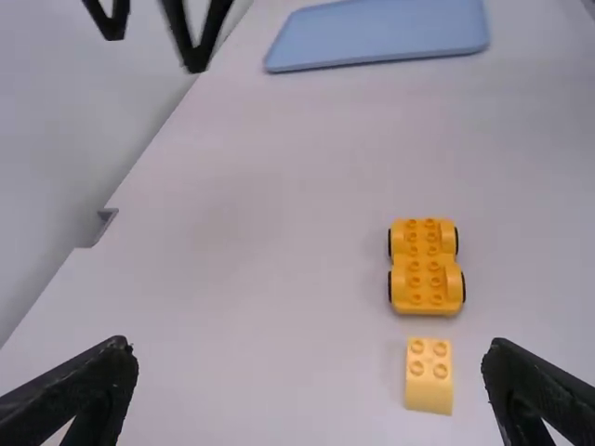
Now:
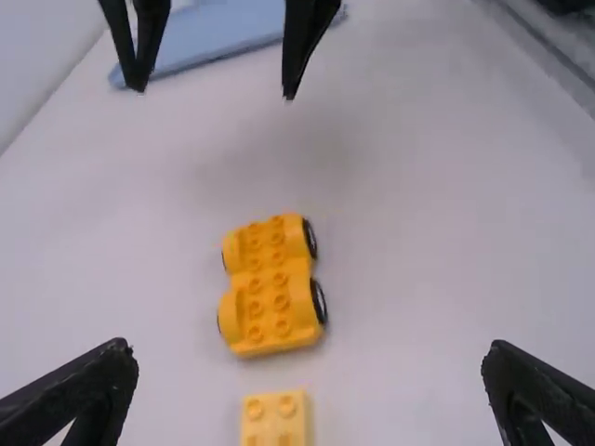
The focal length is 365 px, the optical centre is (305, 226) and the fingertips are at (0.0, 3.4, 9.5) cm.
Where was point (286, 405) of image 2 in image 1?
[440, 348]
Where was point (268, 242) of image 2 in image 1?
[424, 237]
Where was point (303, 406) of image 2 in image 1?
[450, 351]
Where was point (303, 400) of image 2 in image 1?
[450, 348]
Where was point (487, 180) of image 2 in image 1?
out of view
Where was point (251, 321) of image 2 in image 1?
[412, 290]
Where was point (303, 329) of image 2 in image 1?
[452, 303]
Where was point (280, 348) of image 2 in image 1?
[430, 312]
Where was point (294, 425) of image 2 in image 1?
[445, 361]
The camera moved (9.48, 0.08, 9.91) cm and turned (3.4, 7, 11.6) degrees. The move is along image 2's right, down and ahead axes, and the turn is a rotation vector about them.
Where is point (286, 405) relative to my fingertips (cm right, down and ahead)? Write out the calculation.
Match in image 1: (440, 348)
Lens distortion: small
With the camera's turn undone = (440, 348) rotated by (-3.4, -7, -11.6) degrees = (417, 342)
Shift in x = 417 − 286 = 131 px
Pixels from centre = 417 − 305 = 112 px
Depth = (focal length × move right − pixels from centre × move ahead) ÷ shift = (365 × 9.48 − 112 × 9.91) ÷ 131 = (3460.2 − 1109.92) ÷ 131 = 2350.28 ÷ 131 = 17.9 cm
Right of the camera = (x − centre x) × depth ÷ focal length = (286 − 305) × 17.9 ÷ 365 = -0.9 cm
Down from the camera = (y − centre y) × depth ÷ focal length = (405 − 226) × 17.9 ÷ 365 = 8.8 cm
Offset = (right, down, depth) − fingertips = (-0.9, 8.8, 17.9) − (0.0, 3.4, 9.5) = (-0.9, 5.4, 8.4) cm
Between the fingers? no
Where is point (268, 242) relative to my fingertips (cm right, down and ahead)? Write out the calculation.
Match in image 1: (424, 237)
Lens distortion: small
With the camera's turn undone = (424, 237) rotated by (-3.4, -7, -11.6) degrees = (379, 239)
Shift in x = 379 − 268 = 111 px
Pixels from centre = 379 − 305 = 74 px
Depth = (focal length × move right − pixels from centre × move ahead) ÷ shift = (365 × 9.48 − 74 × 9.91) ÷ 111 = (3460.2 − 733.34) ÷ 111 = 2726.86 ÷ 111 = 24.6 cm
Right of the camera = (x − centre x) × depth ÷ focal length = (268 − 305) × 24.6 ÷ 365 = -2.5 cm
Down from the camera = (y − centre y) × depth ÷ focal length = (242 − 226) × 24.6 ÷ 365 = 1.1 cm
Offset = (right, down, depth) − fingertips = (-2.5, 1.1, 24.6) − (0.0, 3.4, 9.5) = (-2.5, -2.3, 15.1) cm
Between the fingers? no
